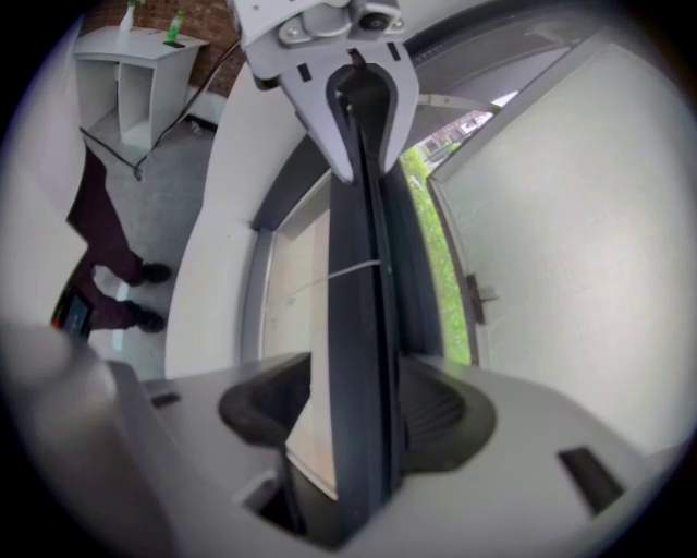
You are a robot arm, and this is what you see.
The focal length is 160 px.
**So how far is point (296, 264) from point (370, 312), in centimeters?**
79.9

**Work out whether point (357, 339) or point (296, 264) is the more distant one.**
point (296, 264)

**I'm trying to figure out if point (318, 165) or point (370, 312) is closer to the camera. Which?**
point (370, 312)

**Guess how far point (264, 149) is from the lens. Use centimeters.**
41.8

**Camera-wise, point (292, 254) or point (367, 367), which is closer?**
point (367, 367)

